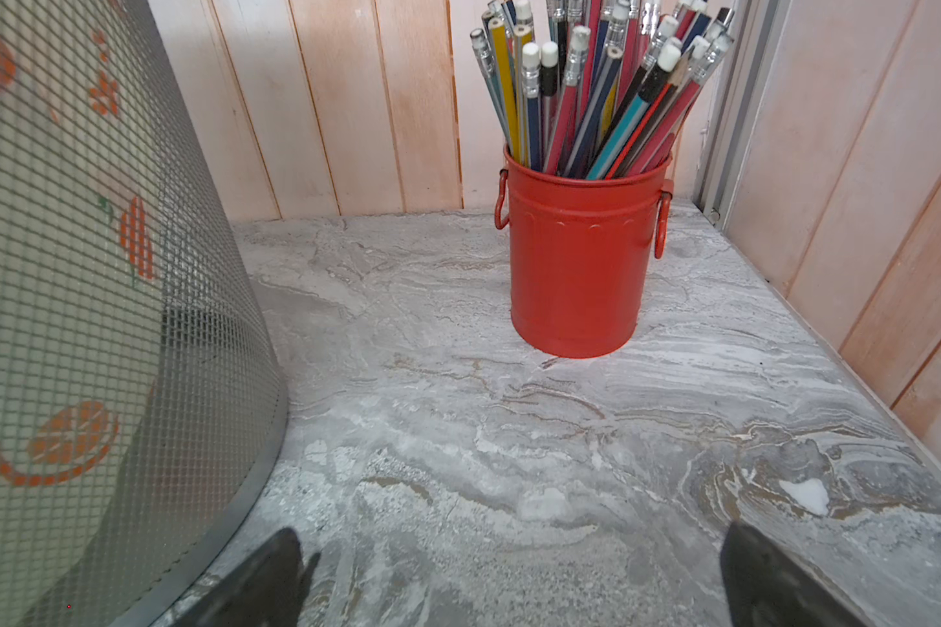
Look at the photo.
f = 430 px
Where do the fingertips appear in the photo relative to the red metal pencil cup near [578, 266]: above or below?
below
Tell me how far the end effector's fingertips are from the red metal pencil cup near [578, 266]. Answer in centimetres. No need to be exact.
17
